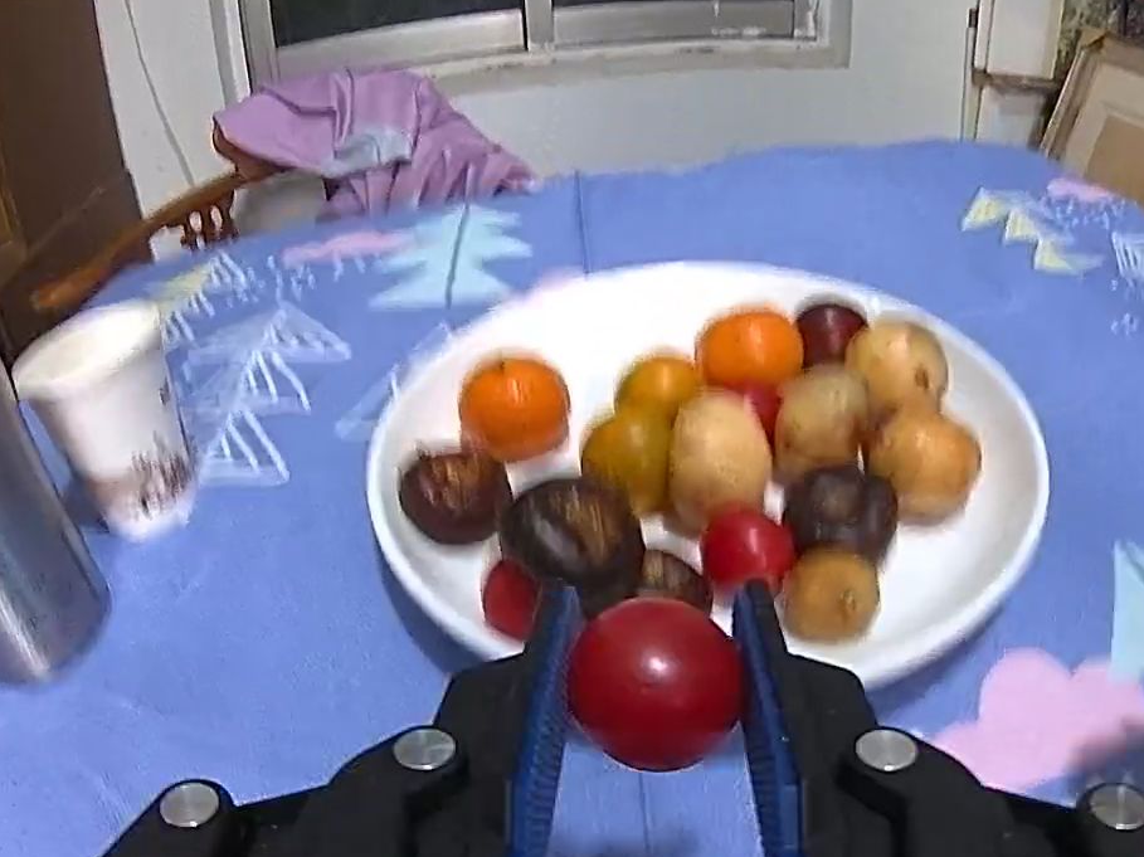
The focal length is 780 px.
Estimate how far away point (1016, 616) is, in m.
0.248
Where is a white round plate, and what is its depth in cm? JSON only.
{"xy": [1021, 466], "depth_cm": 26.6}
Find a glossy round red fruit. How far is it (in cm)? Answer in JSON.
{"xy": [656, 683], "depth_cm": 10.2}
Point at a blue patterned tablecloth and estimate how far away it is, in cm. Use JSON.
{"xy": [915, 213], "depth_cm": 55.2}
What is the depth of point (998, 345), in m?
0.397
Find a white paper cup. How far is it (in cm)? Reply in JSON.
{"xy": [111, 410], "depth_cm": 25.4}
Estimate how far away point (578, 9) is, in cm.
133.9
